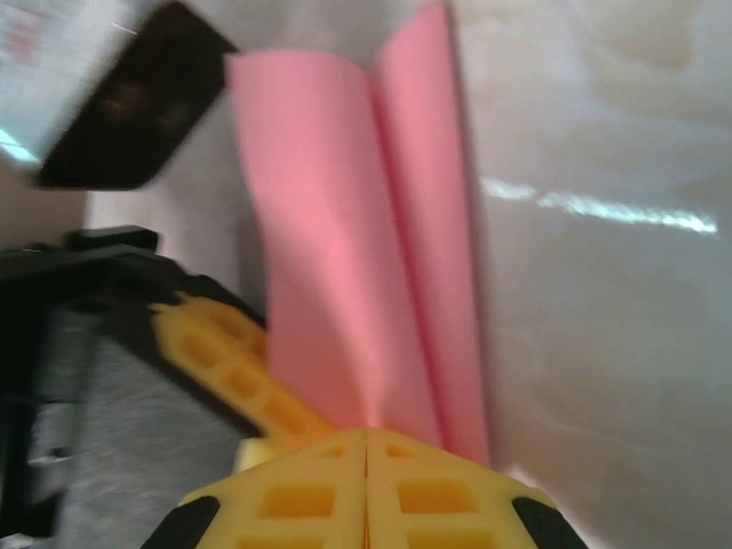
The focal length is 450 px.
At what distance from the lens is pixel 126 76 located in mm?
70

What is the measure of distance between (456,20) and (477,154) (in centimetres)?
2.6

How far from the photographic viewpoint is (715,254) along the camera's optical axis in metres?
0.065

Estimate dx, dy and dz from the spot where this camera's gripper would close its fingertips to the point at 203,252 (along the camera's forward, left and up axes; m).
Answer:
(0.071, 0.060, 0.045)

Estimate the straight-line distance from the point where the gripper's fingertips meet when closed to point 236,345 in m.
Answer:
0.037

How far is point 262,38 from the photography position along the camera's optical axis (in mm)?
125

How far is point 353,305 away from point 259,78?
4.7 centimetres

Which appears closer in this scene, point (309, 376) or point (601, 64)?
point (601, 64)

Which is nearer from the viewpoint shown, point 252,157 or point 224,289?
point 252,157

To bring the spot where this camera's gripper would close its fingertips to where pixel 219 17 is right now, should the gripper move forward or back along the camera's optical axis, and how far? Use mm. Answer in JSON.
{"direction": "forward", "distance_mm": 43}

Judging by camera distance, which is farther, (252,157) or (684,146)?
(252,157)

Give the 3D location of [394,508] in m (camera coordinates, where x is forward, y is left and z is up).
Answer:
(0.061, -0.004, -0.031)

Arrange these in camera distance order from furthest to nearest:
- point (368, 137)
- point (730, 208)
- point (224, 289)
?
point (224, 289)
point (368, 137)
point (730, 208)

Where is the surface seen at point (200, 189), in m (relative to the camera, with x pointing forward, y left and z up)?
(0.159, 0.059, 0.032)

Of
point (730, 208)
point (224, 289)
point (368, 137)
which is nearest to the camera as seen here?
point (730, 208)

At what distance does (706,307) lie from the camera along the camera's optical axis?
67mm

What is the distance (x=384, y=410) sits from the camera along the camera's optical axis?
8.7cm

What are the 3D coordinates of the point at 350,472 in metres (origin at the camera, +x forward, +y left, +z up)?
(0.070, 0.002, -0.030)

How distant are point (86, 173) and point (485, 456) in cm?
9.3

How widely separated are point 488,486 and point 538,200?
0.049 metres

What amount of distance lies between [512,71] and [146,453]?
9.6 cm

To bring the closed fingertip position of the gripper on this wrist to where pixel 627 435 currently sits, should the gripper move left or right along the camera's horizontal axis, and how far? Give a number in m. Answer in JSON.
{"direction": "right", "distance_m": 0.044}

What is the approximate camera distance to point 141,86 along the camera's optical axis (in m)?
0.074

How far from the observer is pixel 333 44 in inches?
4.25

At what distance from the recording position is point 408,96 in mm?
87

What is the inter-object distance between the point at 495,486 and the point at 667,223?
0.048 metres

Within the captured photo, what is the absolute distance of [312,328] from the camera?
91 millimetres
